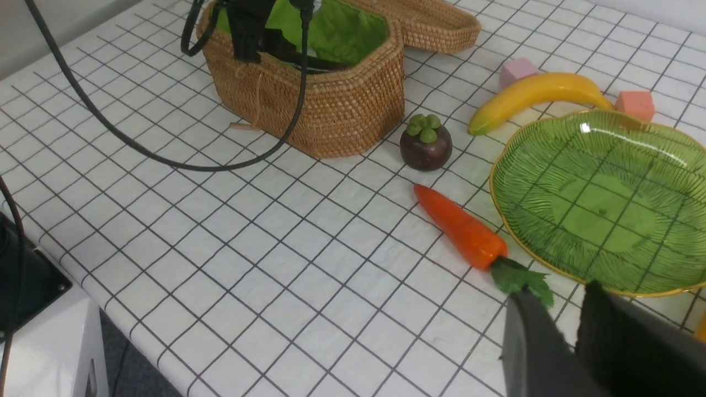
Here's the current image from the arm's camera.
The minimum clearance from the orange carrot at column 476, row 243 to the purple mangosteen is 2.9 cm.
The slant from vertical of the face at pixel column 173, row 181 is 90 degrees.
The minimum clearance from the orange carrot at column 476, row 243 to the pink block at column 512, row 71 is 21.5 cm.
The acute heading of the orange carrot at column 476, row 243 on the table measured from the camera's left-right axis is 56 degrees.
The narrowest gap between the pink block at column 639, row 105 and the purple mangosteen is 21.4 cm.
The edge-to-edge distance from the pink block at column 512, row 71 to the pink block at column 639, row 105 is 10.5 cm.
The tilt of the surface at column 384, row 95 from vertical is 1 degree.
